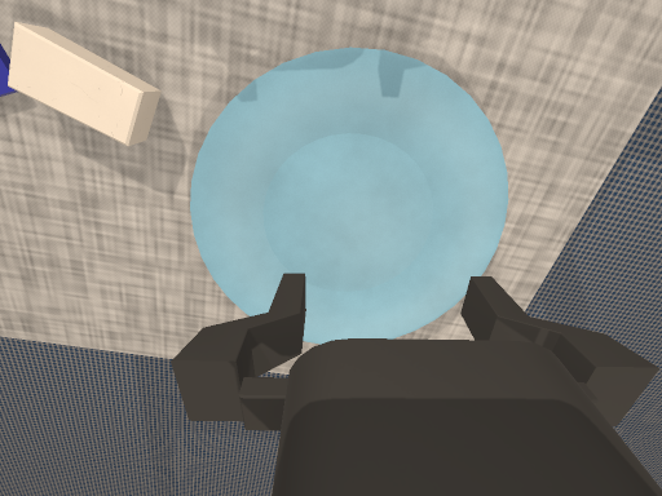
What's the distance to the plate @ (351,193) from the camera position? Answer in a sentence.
The plate @ (351,193) is at a depth of 238 millimeters.
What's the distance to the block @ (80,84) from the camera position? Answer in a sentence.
The block @ (80,84) is at a depth of 183 millimeters.
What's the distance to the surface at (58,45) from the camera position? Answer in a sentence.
The surface at (58,45) is at a depth of 175 millimeters.
